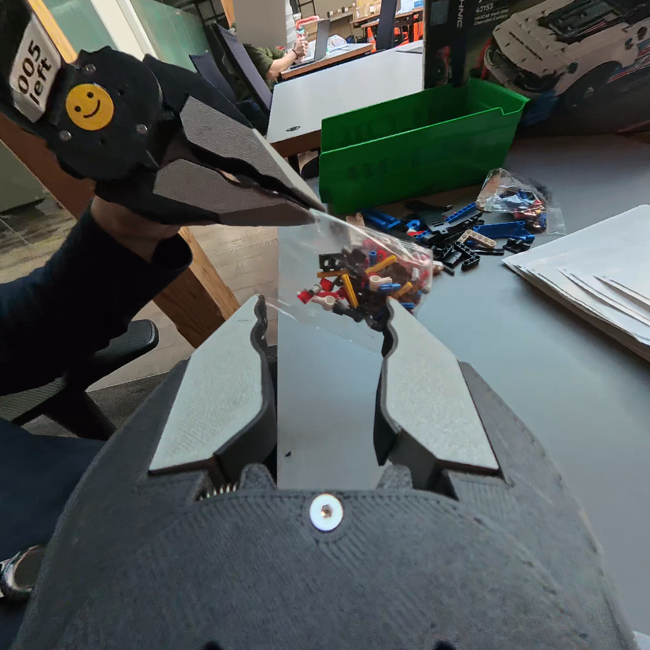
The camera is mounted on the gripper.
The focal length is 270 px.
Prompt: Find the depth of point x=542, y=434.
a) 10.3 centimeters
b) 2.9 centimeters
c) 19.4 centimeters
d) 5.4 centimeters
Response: c)

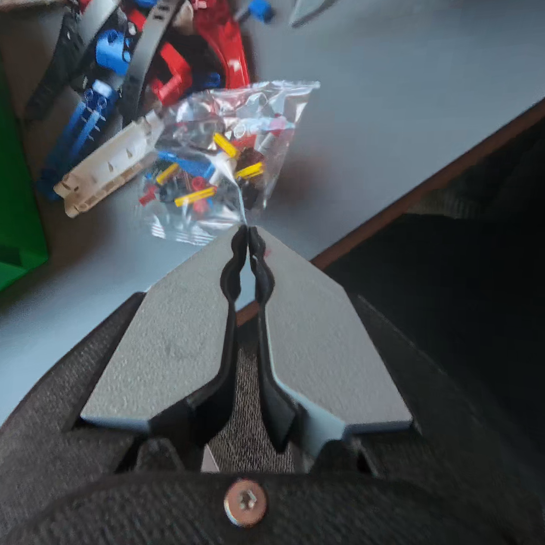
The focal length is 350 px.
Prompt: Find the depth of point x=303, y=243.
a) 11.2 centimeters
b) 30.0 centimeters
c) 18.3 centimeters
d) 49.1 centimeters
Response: c)

